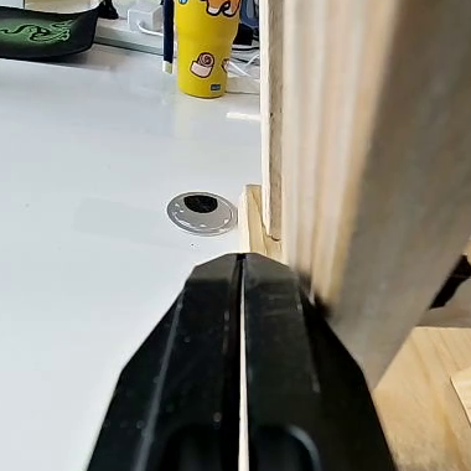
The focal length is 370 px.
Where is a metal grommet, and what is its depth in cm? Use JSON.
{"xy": [200, 212], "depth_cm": 30.6}
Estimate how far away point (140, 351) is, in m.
0.066
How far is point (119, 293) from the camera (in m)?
0.237
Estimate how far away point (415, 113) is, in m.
0.052
